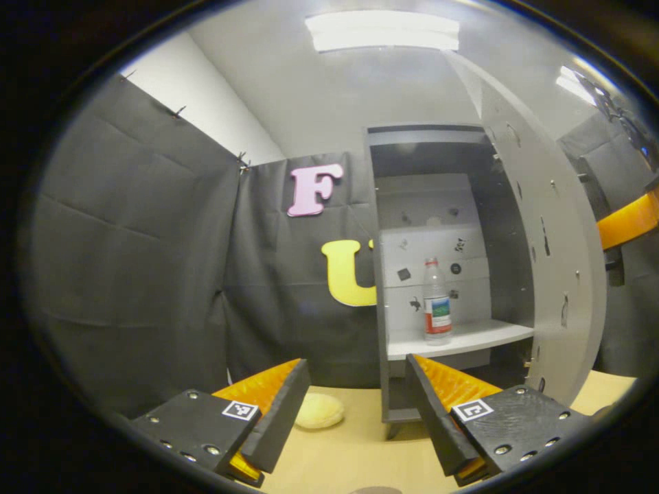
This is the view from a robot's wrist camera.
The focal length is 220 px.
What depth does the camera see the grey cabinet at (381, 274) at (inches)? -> 16.6 inches.
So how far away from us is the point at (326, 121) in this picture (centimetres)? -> 214.1 centimetres.
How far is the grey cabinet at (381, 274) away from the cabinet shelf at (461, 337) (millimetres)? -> 304 millimetres.
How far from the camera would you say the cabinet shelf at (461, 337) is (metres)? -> 0.436 metres.
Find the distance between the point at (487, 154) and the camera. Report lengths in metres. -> 0.489 metres.
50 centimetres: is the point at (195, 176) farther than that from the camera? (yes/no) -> Yes.
